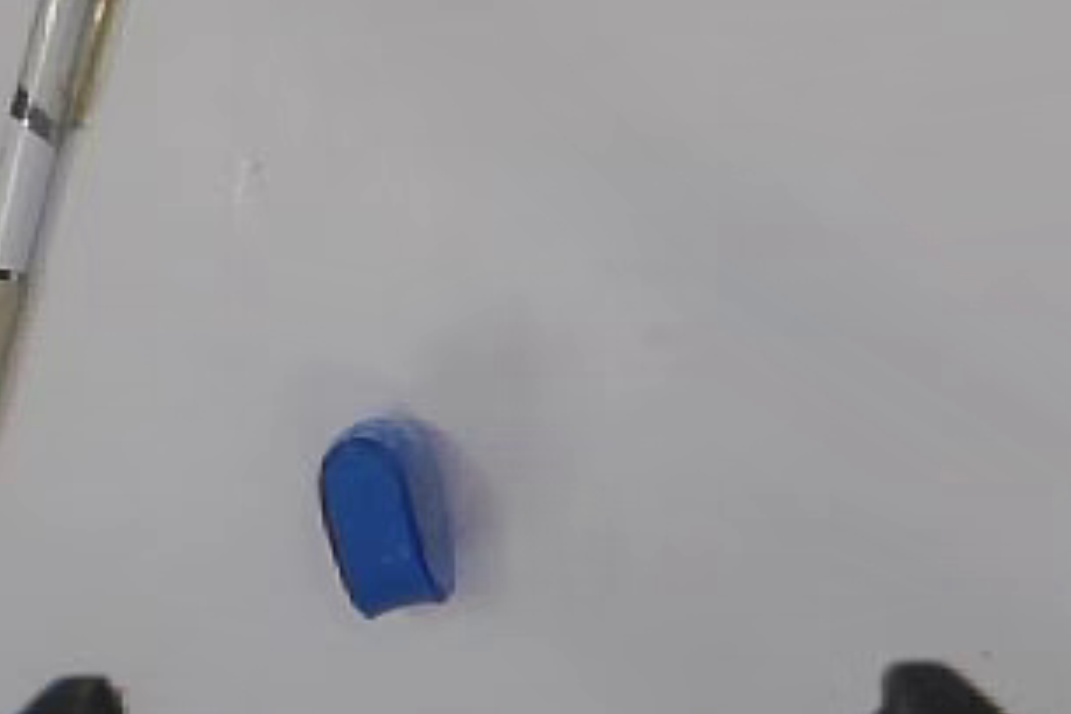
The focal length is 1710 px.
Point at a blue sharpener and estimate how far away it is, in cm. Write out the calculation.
Position in the image: (379, 495)
Opposite edges: (366, 423), (403, 604)
Size in the image = √((403 − 366)² + (604 − 423)²) = 185 px
Physical size ≈ 3.7 cm
Depth = focal length × physical size / size in the image = 1710 × 3.7 / 185 = 34.2 cm
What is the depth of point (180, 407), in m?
0.382
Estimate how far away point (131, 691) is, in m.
0.384
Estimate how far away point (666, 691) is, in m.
0.365
